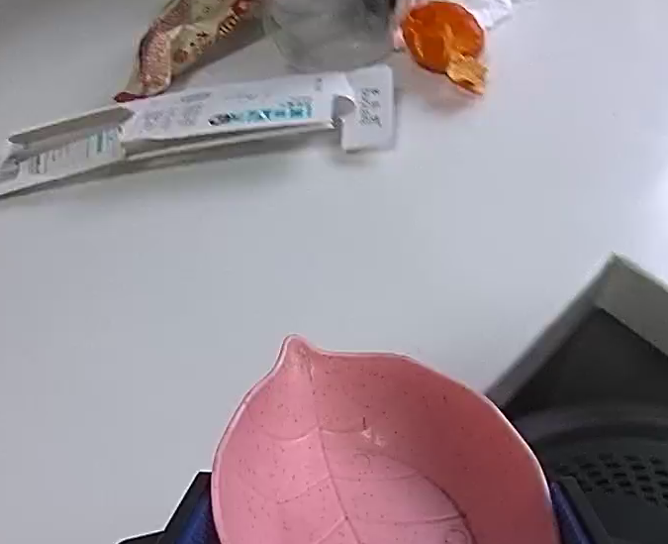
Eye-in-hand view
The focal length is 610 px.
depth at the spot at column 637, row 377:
26.8 centimetres
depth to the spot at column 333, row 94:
28.9 centimetres
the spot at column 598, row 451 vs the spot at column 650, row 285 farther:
the spot at column 598, row 451
